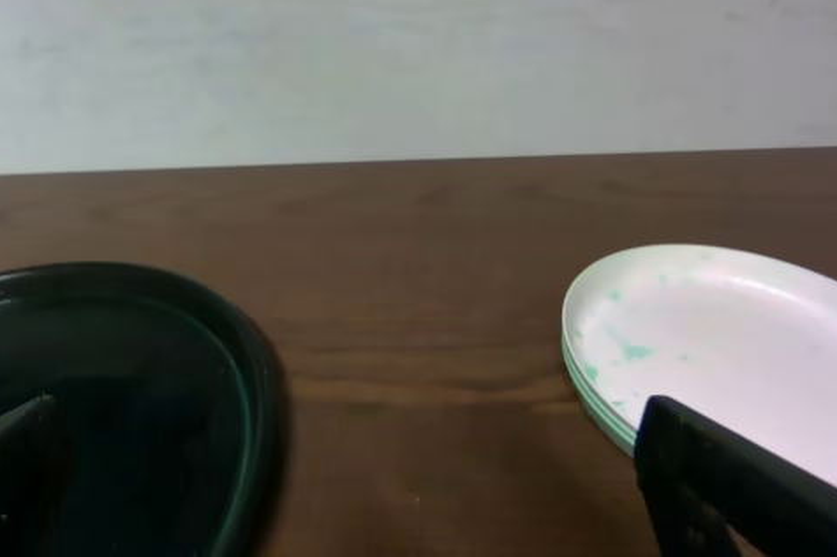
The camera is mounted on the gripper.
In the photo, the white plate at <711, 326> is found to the right of the gripper.
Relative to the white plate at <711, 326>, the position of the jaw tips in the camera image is lower.
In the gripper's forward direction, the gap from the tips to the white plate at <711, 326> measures 0.210 meters.
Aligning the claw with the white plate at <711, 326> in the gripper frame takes 0.213 meters right and 0.114 meters down.
